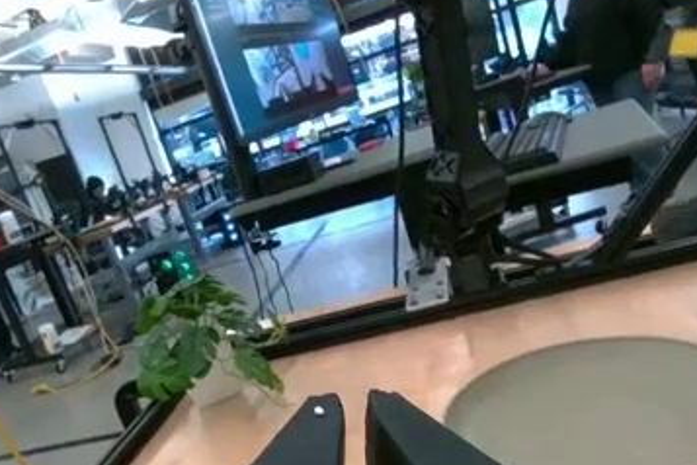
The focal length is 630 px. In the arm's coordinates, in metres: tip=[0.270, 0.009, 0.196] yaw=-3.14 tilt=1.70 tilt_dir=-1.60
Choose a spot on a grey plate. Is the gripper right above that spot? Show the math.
Grey plate: pixel (614, 409)
Spot straight below the gripper: below the image
Gap right in the image ≈ 0.164 m
Gap up in the image ≈ 0.307 m
Image right, in the arm's axes = (cos(yaw), sin(yaw)) = (cos(-3.14), sin(-3.14)) = (-1.000, -0.002)
Image up, in the arm's axes = (-sin(yaw), cos(yaw)) = (0.002, -1.000)
Move = gap right · image right + gap up · image up = 0.164 · (-1.000, -0.002) + 0.307 · (0.002, -1.000) = (-0.163, -0.307) m
Goal = tip + move = (0.270, 0.009) + (-0.163, -0.307) = (0.107, -0.298) m
Distance to move = √((-0.163)² + (-0.307)²) = 0.348 m
Lined up (within 0.02 m)? 0.348 ≥ 0.02, so no
